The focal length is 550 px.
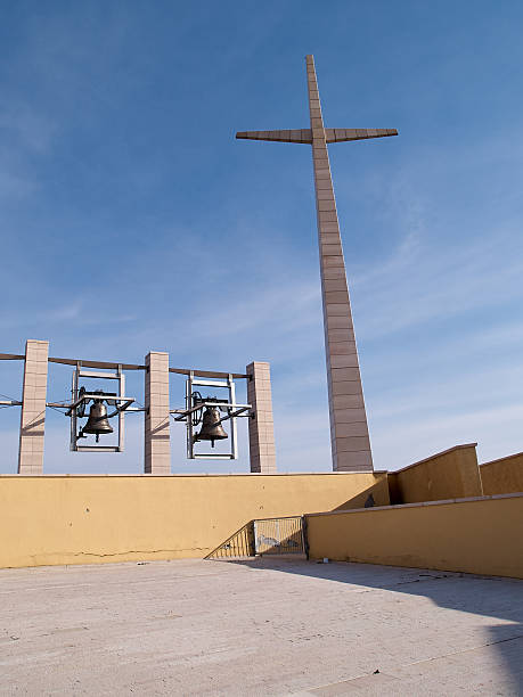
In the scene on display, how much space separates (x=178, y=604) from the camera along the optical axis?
7.67m

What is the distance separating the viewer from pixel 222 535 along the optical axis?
1666 centimetres

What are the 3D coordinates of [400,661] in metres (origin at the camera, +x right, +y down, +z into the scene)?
(1.09, 2.46, 4.32)

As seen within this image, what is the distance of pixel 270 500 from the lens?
17609 millimetres

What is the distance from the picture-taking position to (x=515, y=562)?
848 centimetres

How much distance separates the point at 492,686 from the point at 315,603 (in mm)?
4066

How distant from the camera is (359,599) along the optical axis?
7496 mm

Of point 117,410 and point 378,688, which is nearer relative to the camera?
point 378,688

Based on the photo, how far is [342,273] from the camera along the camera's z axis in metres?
21.9

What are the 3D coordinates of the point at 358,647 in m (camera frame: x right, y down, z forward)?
(0.85, 2.63, 4.84)

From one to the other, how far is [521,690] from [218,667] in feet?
7.15

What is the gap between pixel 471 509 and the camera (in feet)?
31.7

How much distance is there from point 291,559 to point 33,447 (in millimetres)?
10045

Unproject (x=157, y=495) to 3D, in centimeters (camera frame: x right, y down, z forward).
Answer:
(-305, 434, 1617)

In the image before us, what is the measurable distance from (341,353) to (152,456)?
8.13 m

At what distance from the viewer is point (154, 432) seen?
823 inches

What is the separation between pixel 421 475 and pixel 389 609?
11.1 m

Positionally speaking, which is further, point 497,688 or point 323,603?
point 323,603

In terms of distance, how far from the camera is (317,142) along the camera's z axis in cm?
2442

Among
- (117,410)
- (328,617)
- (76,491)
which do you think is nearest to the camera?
(328,617)

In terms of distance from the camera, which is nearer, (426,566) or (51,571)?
(426,566)

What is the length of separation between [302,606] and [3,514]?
405 inches

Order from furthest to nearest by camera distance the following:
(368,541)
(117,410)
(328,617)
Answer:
(117,410), (368,541), (328,617)
